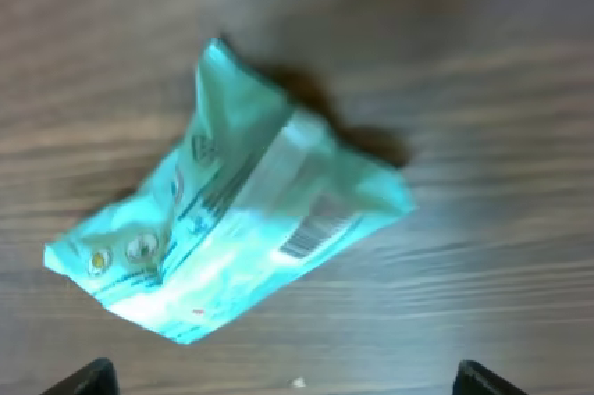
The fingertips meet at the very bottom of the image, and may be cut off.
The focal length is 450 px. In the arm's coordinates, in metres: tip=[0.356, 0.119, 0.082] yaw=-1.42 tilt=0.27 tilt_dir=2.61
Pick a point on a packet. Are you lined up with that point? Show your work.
Packet: pixel (260, 198)
Where the gripper would land: (315, 217)
Error right in the picture ≈ -0.017 m
Error up in the picture ≈ 0.006 m
Picture right, in the arm's axes = (cos(yaw), sin(yaw)) = (cos(-1.42), sin(-1.42)) = (0.150, -0.989)
Picture up, in the arm's axes = (-sin(yaw), cos(yaw)) = (0.989, 0.150)
Move = error right × picture right + error up × picture up = -0.017 × (0.150, -0.989) + 0.006 × (0.989, 0.150) = (0.003, 0.018) m
New position = tip + move = (0.356, 0.119) + (0.003, 0.018) = (0.359, 0.137) m
Distance to move = √(0.003² + 0.018²) = 0.018 m
Lined up (within 0.02 m)? 0.018 < 0.02, so yes
